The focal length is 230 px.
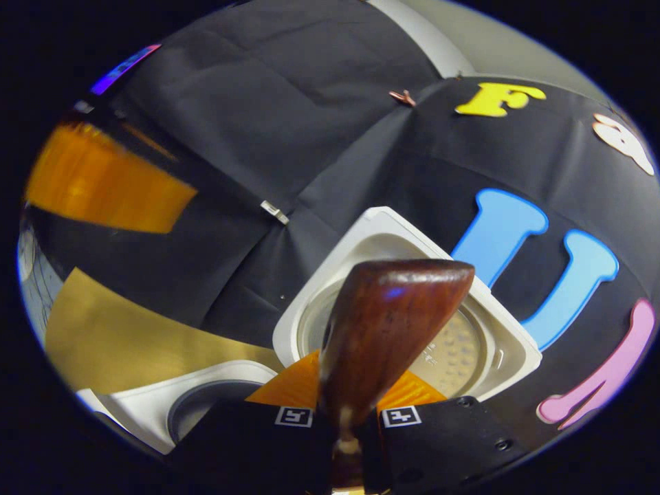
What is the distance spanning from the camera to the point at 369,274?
5.7 centimetres

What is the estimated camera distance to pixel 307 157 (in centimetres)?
61.0

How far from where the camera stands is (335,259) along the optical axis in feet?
0.567

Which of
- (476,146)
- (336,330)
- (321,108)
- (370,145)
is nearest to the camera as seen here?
(336,330)

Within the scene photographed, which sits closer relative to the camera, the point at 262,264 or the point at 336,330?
the point at 336,330

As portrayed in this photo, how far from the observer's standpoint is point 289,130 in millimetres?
523

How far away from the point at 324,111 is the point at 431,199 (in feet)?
1.406

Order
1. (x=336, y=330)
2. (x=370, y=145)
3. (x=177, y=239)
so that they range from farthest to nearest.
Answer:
(x=370, y=145) > (x=177, y=239) > (x=336, y=330)

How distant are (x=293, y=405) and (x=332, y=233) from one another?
0.600m

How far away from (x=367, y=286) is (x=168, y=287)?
70.7 cm

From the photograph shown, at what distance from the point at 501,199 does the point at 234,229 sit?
0.630 meters

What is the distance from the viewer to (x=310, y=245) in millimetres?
656

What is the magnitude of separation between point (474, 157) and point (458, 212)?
161mm

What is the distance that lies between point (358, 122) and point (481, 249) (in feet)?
1.967

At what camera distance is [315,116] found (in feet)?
1.765

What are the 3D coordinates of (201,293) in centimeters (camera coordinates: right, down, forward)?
(-36.4, 14.5, 53.8)

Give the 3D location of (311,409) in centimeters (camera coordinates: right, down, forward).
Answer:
(-0.8, 7.1, 6.3)

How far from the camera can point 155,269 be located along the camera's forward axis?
1.711 feet

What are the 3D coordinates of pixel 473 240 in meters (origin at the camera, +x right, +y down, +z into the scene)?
(0.259, -0.017, 0.341)

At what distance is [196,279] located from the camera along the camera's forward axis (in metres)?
0.526

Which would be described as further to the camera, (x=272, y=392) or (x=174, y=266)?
(x=174, y=266)

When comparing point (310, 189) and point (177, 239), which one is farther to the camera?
point (310, 189)

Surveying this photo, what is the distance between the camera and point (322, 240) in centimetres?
65.8
